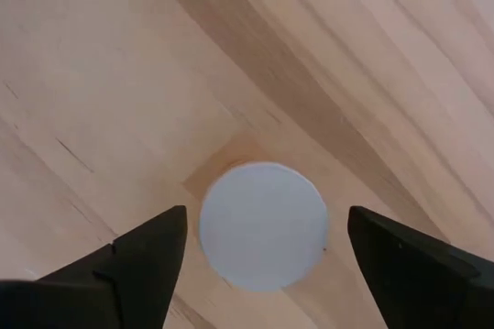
**Question:** Determine the physical width of the white cap. Give it in centimeters. Tell me briefly.
**Answer:** I'd say 4.4 centimeters.

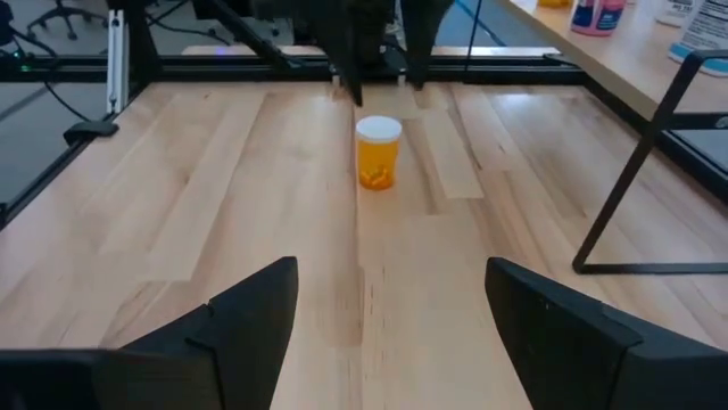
**Question:** Determine the physical width of the orange bottle. Give it in centimeters. Tell me briefly.
**Answer:** I'd say 4.1 centimeters.

